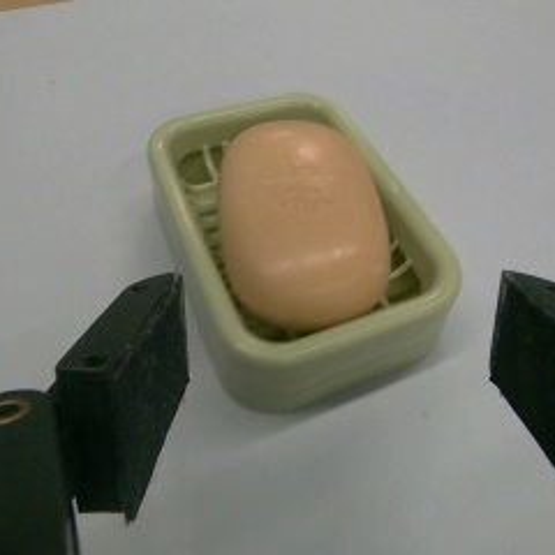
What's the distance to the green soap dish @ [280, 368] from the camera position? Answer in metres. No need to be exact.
Roughly 0.15 metres from the viewpoint.
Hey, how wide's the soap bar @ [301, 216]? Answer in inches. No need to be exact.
I'd estimate 2 inches.
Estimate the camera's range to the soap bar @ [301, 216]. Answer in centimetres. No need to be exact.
16 centimetres, roughly.
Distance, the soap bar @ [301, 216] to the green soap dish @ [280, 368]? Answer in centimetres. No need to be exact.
About 5 centimetres apart.
